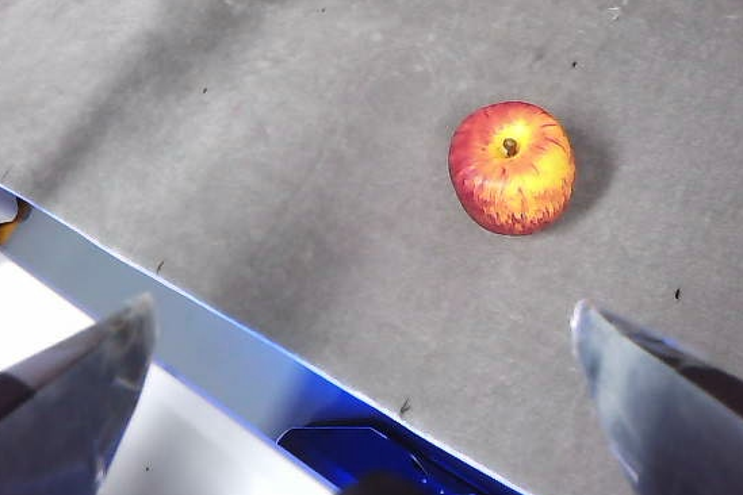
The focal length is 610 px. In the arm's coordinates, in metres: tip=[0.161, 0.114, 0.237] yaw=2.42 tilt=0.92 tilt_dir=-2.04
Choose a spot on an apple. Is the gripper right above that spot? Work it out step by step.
Apple: pixel (510, 150)
Where the gripper would land: (500, 452)
Error right in the picture ≈ 0.028 m
Error up in the picture ≈ 0.145 m
Picture right, in the arm's axes = (cos(yaw), sin(yaw)) = (cos(2.42), sin(2.42)) = (-0.751, 0.661)
Picture up, in the arm's axes = (-sin(yaw), cos(yaw)) = (-0.661, -0.751)
Move = error right × picture right + error up × picture up = 0.028 × (-0.751, 0.661) + 0.145 × (-0.661, -0.751) = (-0.117, -0.090) m
New position = tip + move = (0.161, 0.114) + (-0.117, -0.090) = (0.044, 0.024) m
Distance to move = √((-0.117)² + (-0.090)²) = 0.148 m
Lined up (within 0.02 m)? 0.148 ≥ 0.02, so no
